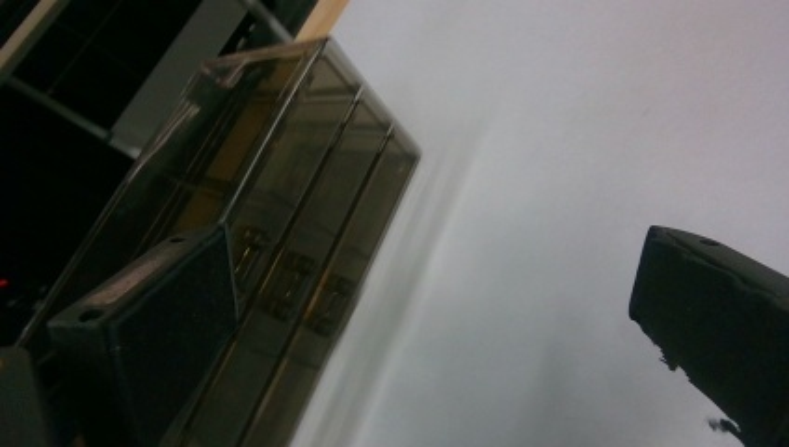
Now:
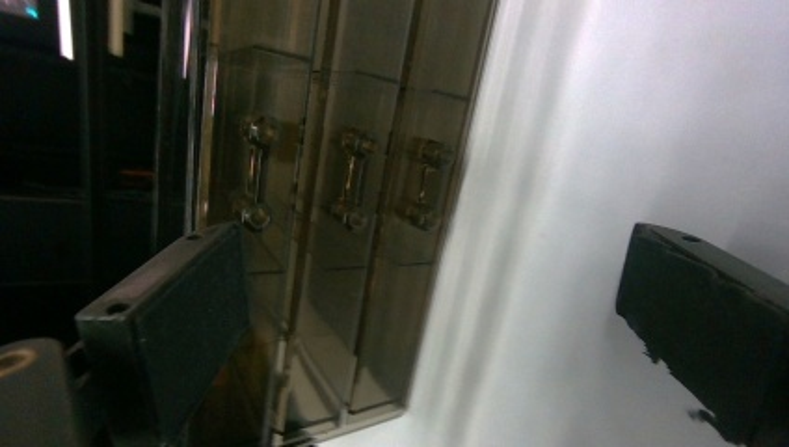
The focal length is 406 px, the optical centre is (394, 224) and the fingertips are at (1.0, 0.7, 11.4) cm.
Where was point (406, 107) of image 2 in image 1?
[335, 252]
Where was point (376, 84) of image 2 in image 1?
[322, 234]
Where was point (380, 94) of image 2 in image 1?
[323, 240]
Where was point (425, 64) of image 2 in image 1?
[350, 230]
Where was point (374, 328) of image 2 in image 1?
[262, 417]
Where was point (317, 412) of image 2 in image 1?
out of view
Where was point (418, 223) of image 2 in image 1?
[322, 331]
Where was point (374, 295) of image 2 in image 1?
[272, 387]
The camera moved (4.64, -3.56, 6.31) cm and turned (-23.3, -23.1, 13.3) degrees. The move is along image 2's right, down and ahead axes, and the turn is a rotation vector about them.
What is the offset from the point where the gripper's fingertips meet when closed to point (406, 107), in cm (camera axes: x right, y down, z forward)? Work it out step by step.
In image 1: (335, 252)
Lens distortion: small
With the camera's turn undone = (335, 252) rotated by (23.3, 23.1, -13.3) degrees = (492, 73)
Disparity in x = 492 - 406 = 86 px
Pixels from centre = 492 - 394 = 98 px
Depth = (focal length · move right - pixels from centre · move ahead) / disparity = (406 · 4.64 - 98 · 6.31) / 86 = (1883.84 - 618.38) / 86 = 1265.46 / 86 = 14.7 cm
Right of the camera = (x - centre x) · depth / focal length = (406 - 394) · 14.7 / 406 = 0.4 cm
Down from the camera = (y - centre y) · depth / focal length = (107 - 224) · 14.7 / 406 = -4.2 cm
Offset = (right, down, depth) - fingertips = (0.4, -4.2, 14.7) - (1.0, 0.7, 11.4) = (-0.6, -4.9, 3.3) cm
Between the fingers? no
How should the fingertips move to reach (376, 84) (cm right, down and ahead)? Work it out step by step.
In image 1: (322, 234)
Lens distortion: small
With the camera's turn undone = (322, 234) rotated by (23.3, 23.1, -13.3) degrees = (473, 57)
Disparity in x = 473 - 376 = 97 px
Pixels from centre = 473 - 394 = 79 px
Depth = (focal length · move right - pixels from centre · move ahead) / disparity = (406 · 4.64 - 79 · 6.31) / 97 = (1883.84 - 498.49) / 97 = 1385.35 / 97 = 14.3 cm
Right of the camera = (x - centre x) · depth / focal length = (376 - 394) · 14.3 / 406 = -0.6 cm
Down from the camera = (y - centre y) · depth / focal length = (84 - 224) · 14.3 / 406 = -4.9 cm
Offset = (right, down, depth) - fingertips = (-0.6, -4.9, 14.3) - (1.0, 0.7, 11.4) = (-1.6, -5.6, 2.9) cm
Between the fingers? no
